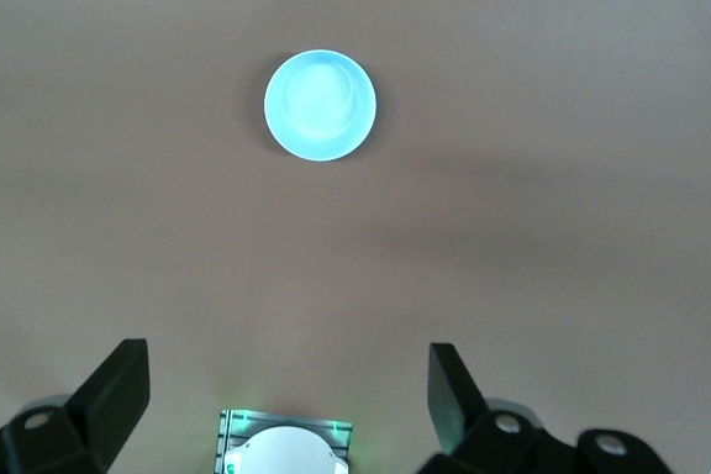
| lateral and vertical TCP move to the blue bowl at pixel (319, 104) | 1 cm right, 10 cm up |
| the blue bowl at pixel (319, 104) axial distance ahead of gripper | 40 cm |
